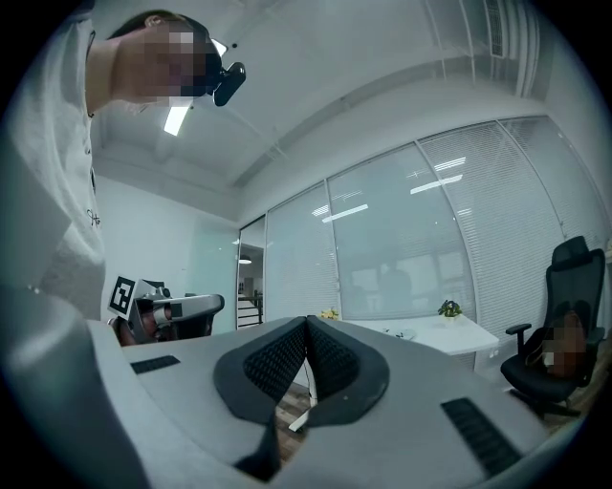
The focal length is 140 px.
depth from camera for the point at (286, 158)
A: 2.1 metres
B: 1.1 metres
C: 0.7 metres
D: 1.5 metres
=> A
Seen from the camera, which is farther off, the point at (255, 276) or the point at (319, 249)?
A: the point at (319, 249)
B: the point at (255, 276)
=> B
Next, the distance between the point at (286, 158) and the point at (316, 127).
A: 0.5 metres
B: 0.7 metres
=> B
